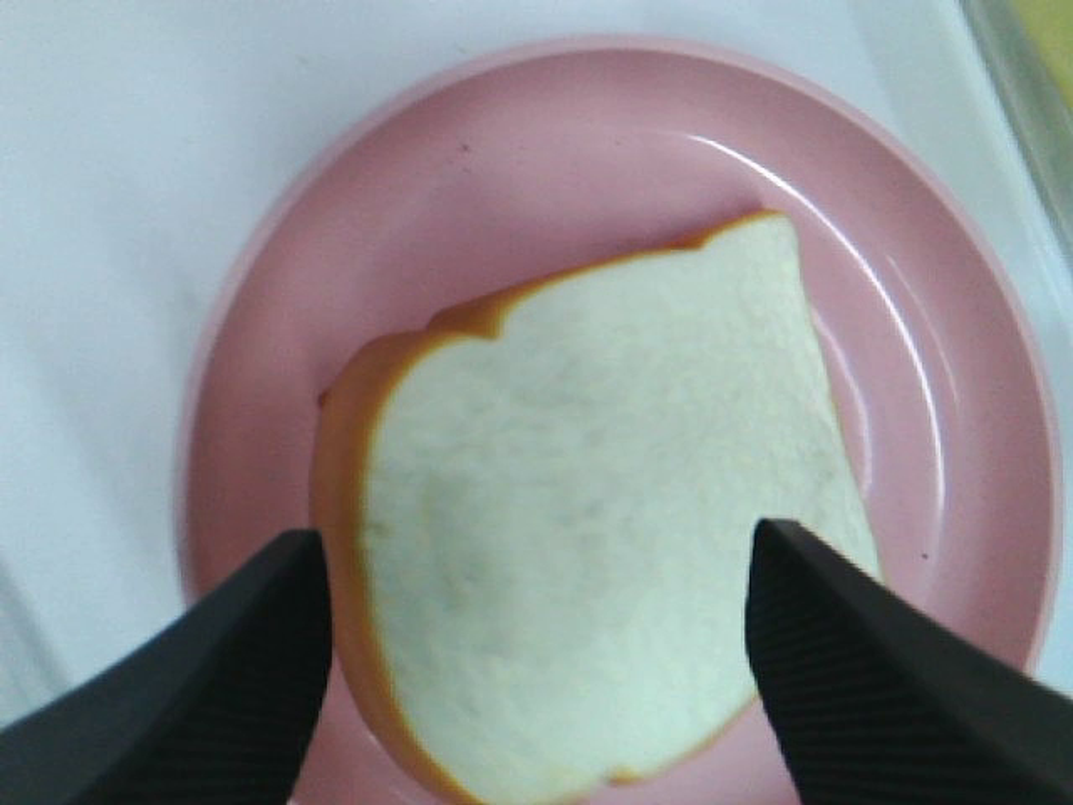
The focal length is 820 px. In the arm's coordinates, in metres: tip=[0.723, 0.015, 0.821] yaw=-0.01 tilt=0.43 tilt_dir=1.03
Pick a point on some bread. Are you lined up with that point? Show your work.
Bread: pixel (549, 468)
Spot straight below the gripper: (479, 527)
Gap right in the picture ≈ 0.014 m
Gap up in the picture ≈ 0.011 m
Picture right, in the arm's axes = (cos(yaw), sin(yaw)) = (cos(-0.01), sin(-0.01)) = (1.000, -0.010)
Picture up, in the arm's axes = (-sin(yaw), cos(yaw)) = (0.010, 1.000)
Move = gap right · picture right + gap up · picture up = 0.014 · (1.000, -0.010) + 0.011 · (0.010, 1.000) = (0.014, 0.011) m
New position = tip + move = (0.723, 0.015) + (0.014, 0.011) = (0.737, 0.026) m
Distance to move = √(0.014² + 0.011²) = 0.018 m
Lined up (within 0.02 m)? 0.018 < 0.02, so yes
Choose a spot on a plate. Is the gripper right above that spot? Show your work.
Plate: pixel (545, 158)
Spot straight below the gripper: (479, 527)
Gap right in the picture ≈ 0.022 m
Gap up in the picture ≈ 0.084 m
Picture right, in the arm's axes = (cos(yaw), sin(yaw)) = (cos(-0.01), sin(-0.01)) = (1.000, -0.010)
Picture up, in the arm's axes = (-sin(yaw), cos(yaw)) = (0.010, 1.000)
Move = gap right · picture right + gap up · picture up = 0.022 · (1.000, -0.010) + 0.084 · (0.010, 1.000) = (0.023, 0.084) m
New position = tip + move = (0.723, 0.015) + (0.023, 0.084) = (0.746, 0.099) m
Distance to move = √(0.023² + 0.084²) = 0.087 m
Lined up (within 0.02 m)? 0.087 ≥ 0.02, so no
